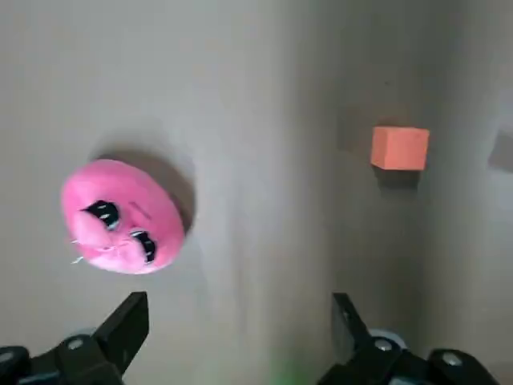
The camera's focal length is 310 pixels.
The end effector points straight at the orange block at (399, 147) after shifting eight inches to the right and three inches up.
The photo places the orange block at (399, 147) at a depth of eighteen inches.
